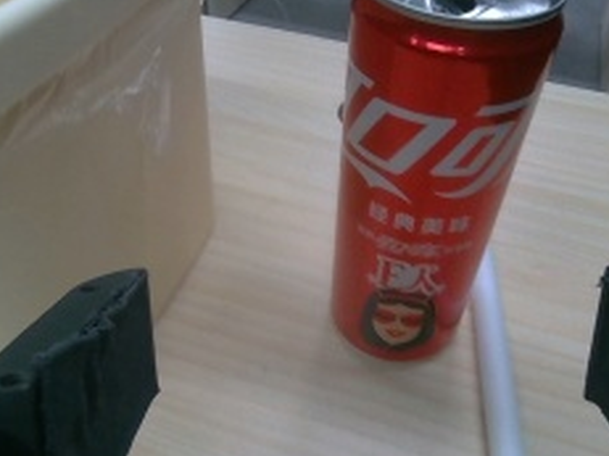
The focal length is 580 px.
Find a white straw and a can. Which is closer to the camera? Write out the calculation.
White straw: pixel (502, 415), depth: about 22.1 cm
Can: pixel (444, 148), depth: about 15.7 cm
Comparison: 15.7 < 22.1
Closer to the camera: can
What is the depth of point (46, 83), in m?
0.142
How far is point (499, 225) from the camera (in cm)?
29.8
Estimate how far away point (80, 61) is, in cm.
14.9
